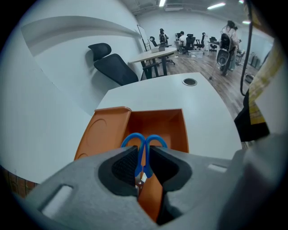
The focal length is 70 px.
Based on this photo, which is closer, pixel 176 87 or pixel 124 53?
pixel 176 87

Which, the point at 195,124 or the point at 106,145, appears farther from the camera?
the point at 195,124

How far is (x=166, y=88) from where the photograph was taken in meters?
0.27

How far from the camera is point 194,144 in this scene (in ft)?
0.43

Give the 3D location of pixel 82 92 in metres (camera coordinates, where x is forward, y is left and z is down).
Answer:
(0.425, 0.498, -0.170)

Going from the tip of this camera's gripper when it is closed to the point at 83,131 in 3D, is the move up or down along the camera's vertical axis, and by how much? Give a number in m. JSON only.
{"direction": "down", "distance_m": 0.040}

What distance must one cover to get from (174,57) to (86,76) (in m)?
3.26

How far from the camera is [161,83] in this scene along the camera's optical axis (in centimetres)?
30.0

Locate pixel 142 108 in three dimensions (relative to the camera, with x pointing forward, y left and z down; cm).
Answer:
(25.2, 0.7, -1.9)

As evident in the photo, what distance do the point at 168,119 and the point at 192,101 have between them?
4.60 inches

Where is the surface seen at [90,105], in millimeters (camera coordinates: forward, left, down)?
(499, 464, -72)

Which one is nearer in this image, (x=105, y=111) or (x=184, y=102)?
(x=105, y=111)

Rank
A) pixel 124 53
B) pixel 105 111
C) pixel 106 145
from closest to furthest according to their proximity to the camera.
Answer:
pixel 106 145 → pixel 105 111 → pixel 124 53

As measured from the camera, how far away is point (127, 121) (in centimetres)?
14.8

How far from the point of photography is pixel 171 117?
0.16 meters

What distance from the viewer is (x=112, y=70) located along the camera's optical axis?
0.57m

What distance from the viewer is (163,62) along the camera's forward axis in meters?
1.01

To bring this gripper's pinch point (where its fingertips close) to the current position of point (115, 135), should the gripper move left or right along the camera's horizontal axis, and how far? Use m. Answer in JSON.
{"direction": "left", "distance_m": 0.070}

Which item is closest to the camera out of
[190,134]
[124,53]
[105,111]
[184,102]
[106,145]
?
[106,145]

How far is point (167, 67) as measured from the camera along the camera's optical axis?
1835mm

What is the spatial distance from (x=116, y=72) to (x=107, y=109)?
626 mm

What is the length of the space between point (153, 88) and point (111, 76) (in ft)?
1.57

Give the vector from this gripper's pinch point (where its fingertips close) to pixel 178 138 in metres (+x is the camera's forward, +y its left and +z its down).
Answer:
(0.039, -0.075, 0.007)

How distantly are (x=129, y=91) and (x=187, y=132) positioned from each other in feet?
1.05

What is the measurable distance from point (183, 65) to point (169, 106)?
2388 millimetres

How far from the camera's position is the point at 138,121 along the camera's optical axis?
18.9cm

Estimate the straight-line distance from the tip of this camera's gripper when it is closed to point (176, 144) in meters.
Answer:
0.08
